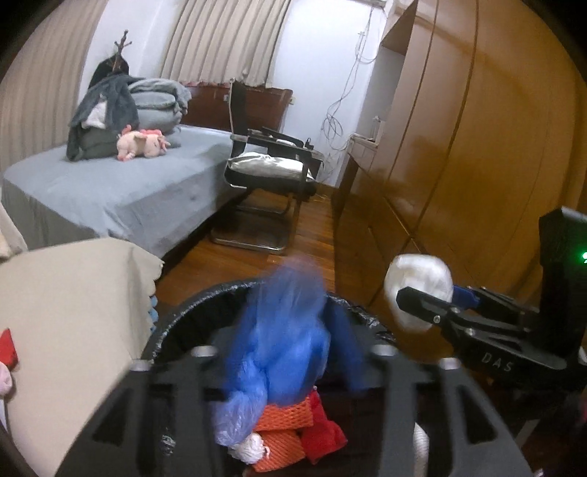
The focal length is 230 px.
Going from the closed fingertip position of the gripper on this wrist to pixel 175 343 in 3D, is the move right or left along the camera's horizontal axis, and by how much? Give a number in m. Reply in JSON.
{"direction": "left", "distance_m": 0.142}

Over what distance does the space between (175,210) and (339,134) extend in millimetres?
1879

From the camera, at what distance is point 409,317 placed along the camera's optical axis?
14.9 cm

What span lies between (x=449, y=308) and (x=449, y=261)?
0.326 meters

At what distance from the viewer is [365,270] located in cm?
84.0

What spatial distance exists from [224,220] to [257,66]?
171.7cm

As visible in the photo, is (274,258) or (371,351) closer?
(371,351)

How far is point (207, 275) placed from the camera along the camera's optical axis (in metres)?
1.028

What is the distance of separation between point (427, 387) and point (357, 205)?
49.61 inches

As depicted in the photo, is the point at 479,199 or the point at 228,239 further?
the point at 228,239

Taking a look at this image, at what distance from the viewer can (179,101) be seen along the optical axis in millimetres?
1036

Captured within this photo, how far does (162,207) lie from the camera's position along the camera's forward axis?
0.754 meters

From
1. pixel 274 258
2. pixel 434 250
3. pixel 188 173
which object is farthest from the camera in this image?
pixel 274 258

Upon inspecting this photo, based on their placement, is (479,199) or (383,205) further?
(383,205)

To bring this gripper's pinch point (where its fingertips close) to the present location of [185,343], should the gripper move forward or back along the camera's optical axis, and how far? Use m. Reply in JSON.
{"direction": "forward", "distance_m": 0.113}

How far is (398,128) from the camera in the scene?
78.8 cm

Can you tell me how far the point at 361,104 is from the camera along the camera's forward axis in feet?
6.248

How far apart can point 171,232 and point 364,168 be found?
1.107 meters

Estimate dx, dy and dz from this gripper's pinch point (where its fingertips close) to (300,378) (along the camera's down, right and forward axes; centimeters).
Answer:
(2.8, 0.4, -3.3)

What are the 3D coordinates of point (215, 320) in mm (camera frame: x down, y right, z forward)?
(99, -110, 292)

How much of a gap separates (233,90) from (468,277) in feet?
3.771

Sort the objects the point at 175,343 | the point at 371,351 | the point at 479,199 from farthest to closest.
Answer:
1. the point at 479,199
2. the point at 175,343
3. the point at 371,351

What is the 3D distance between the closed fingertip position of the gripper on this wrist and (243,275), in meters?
0.998

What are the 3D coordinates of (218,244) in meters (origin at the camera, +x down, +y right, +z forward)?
(-0.033, -0.435, 1.253)

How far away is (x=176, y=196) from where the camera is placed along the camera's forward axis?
0.836 m

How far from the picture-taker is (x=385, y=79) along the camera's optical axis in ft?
5.330

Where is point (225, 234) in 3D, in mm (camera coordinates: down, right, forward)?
(-98, -416, 1328)
